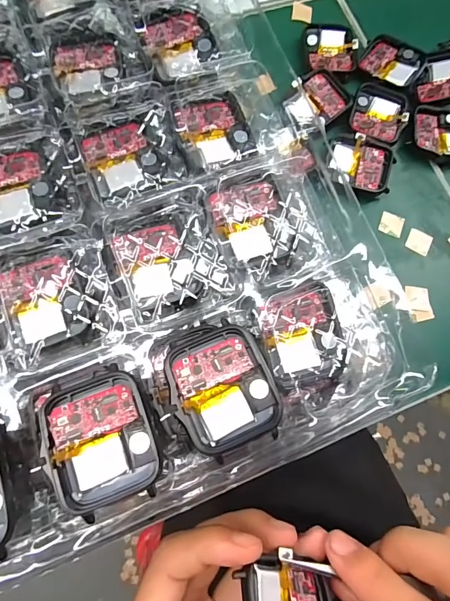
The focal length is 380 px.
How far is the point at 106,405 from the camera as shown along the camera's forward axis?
143mm

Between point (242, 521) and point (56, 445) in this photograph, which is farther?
point (242, 521)

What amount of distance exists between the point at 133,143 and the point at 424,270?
0.20 m

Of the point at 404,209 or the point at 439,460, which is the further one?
the point at 439,460

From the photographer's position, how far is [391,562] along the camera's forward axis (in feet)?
0.53

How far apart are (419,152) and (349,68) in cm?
7.8

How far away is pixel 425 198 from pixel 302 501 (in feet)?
0.78

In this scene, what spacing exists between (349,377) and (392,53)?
252mm

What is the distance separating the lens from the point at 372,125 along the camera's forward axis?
0.26 m

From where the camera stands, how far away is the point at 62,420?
140mm

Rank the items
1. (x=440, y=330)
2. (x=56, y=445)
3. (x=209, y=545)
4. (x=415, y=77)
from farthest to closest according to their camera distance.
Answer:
(x=415, y=77), (x=440, y=330), (x=209, y=545), (x=56, y=445)

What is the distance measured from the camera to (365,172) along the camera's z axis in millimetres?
253

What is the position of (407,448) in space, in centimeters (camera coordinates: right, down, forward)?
(46.1, 37.2, 95.8)

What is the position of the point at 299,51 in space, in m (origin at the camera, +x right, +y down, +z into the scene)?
(0.055, -0.184, 0.282)

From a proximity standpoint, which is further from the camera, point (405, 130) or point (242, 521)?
point (405, 130)

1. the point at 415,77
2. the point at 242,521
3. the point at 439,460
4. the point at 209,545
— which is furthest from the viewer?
the point at 439,460

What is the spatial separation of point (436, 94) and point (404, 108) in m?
0.03

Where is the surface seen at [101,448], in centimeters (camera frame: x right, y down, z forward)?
(-4.6, 5.4, 14.0)

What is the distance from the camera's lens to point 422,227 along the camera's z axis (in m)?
0.26

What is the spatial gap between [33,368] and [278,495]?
0.22m

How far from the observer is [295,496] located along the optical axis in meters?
0.29

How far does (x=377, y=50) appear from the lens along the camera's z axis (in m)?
0.28

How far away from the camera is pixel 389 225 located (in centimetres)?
25.2
